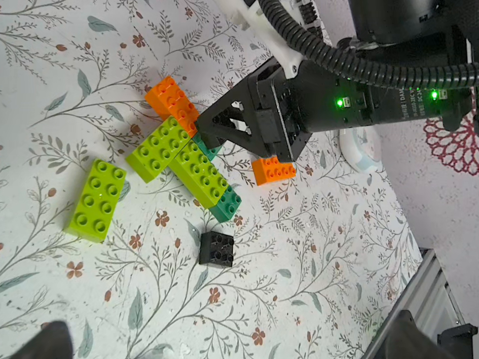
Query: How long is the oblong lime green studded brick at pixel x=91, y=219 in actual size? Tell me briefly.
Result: I make the oblong lime green studded brick at pixel x=91, y=219 about 6.5 cm.
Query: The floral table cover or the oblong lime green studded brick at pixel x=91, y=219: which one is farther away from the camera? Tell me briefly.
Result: Probably the floral table cover.
